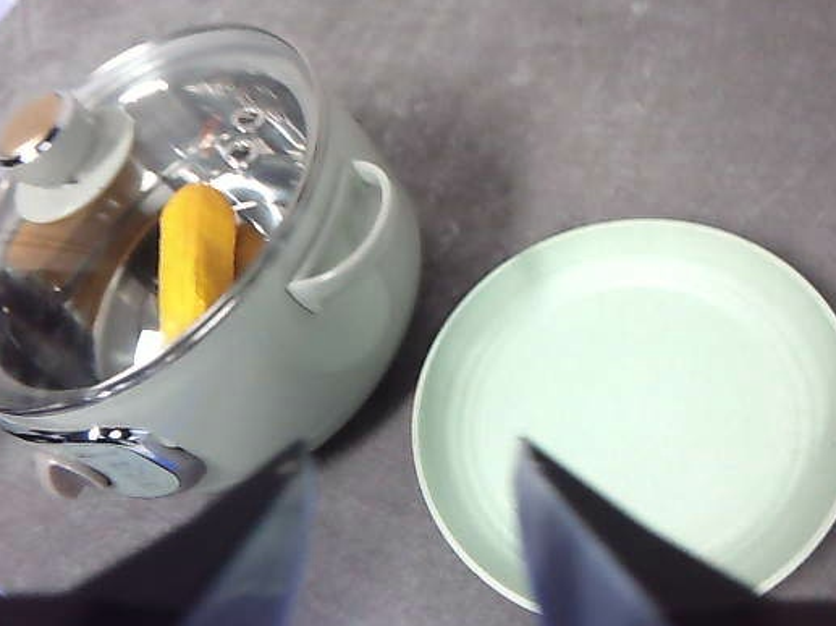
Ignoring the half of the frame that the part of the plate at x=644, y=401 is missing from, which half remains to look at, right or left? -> right
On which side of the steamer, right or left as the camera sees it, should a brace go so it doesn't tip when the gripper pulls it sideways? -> right
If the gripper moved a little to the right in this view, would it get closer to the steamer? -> no
